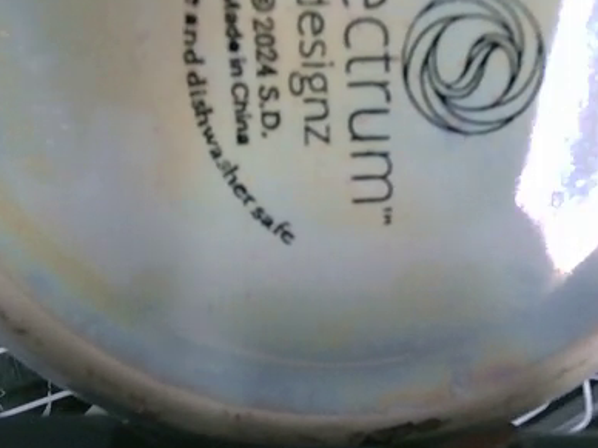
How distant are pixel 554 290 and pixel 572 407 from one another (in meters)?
0.468

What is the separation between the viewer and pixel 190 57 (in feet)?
0.167

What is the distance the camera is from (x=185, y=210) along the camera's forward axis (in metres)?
0.054

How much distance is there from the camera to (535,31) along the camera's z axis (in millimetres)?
50

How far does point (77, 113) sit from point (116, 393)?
0.026 meters

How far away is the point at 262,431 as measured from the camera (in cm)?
6.0

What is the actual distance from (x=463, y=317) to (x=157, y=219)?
3.0 cm

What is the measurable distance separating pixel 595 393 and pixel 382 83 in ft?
1.675

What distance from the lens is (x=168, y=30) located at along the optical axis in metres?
0.050

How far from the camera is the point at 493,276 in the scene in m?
0.056

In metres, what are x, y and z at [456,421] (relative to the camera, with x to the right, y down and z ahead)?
(0.016, 0.020, 0.060)

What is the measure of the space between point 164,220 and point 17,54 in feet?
0.059

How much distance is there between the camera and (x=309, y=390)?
59mm

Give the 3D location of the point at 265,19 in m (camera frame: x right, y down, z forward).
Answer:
(-0.003, -0.017, 0.050)

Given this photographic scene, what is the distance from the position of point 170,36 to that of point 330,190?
0.018 metres

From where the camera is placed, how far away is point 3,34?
0.167 feet

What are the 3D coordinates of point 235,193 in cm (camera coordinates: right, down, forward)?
(-0.6, -0.3, 5.4)

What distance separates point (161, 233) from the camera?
0.179ft
